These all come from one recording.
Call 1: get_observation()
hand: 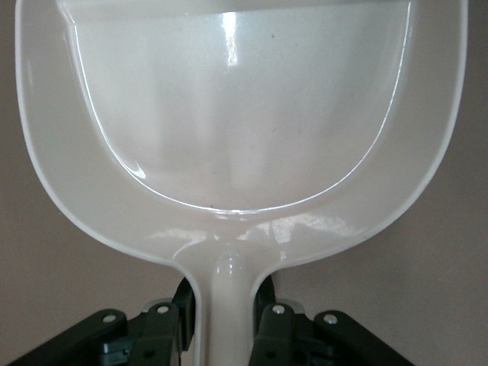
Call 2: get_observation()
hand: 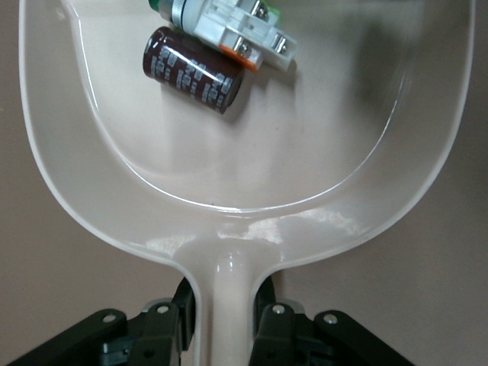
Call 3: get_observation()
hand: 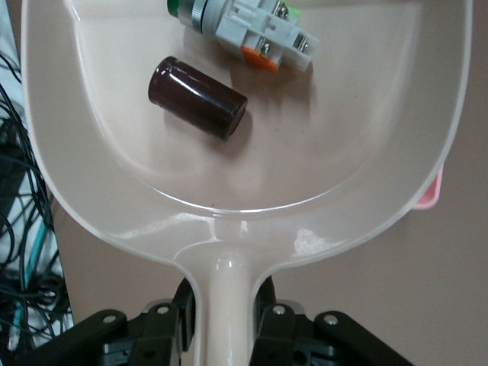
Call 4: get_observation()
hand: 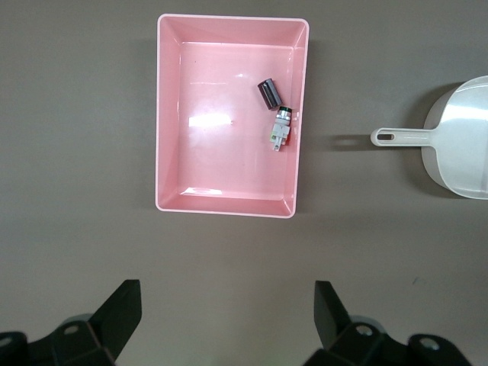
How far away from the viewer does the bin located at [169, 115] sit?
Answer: approximately 54.3 cm
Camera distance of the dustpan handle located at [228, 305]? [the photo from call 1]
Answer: approximately 14.0 cm
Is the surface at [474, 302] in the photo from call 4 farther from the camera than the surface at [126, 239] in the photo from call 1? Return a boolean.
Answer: true
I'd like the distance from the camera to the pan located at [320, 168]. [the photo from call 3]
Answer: approximately 20.3 cm
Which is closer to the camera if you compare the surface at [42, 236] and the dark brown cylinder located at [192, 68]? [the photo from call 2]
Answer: the dark brown cylinder located at [192, 68]
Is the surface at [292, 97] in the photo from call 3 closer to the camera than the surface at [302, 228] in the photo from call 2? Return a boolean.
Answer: false
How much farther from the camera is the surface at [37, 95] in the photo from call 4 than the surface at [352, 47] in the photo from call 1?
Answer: 39.5 cm
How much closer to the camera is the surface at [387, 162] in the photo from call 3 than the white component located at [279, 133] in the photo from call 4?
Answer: 37.4 cm
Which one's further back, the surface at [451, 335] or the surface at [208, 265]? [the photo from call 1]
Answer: the surface at [451, 335]
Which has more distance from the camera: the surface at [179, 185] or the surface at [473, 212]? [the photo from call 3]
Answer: the surface at [473, 212]
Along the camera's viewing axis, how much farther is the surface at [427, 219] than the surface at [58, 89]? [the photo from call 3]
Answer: approximately 21.1 cm
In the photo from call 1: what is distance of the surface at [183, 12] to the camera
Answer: approximately 19.3 cm
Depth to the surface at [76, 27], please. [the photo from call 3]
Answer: approximately 20.5 cm
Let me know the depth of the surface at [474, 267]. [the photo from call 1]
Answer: approximately 19.4 cm
